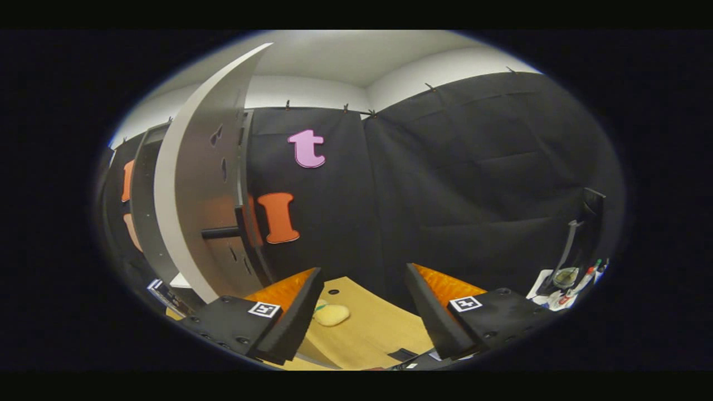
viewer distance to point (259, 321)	61mm
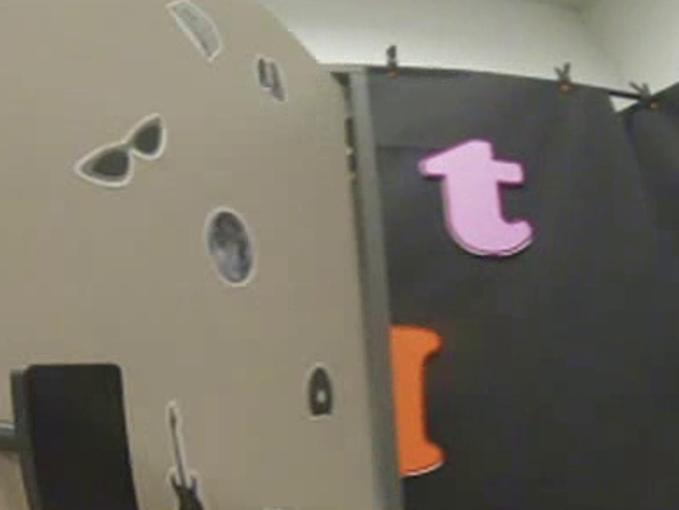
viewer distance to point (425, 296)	962mm
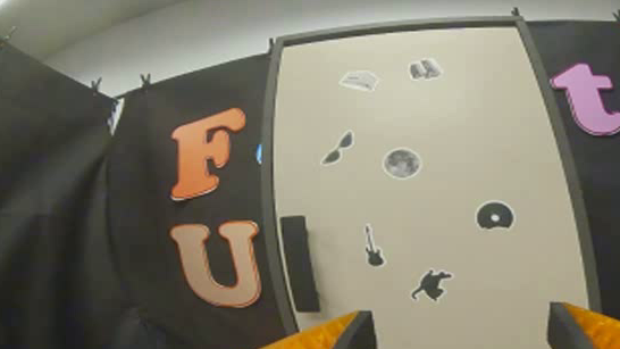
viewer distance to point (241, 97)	1195mm
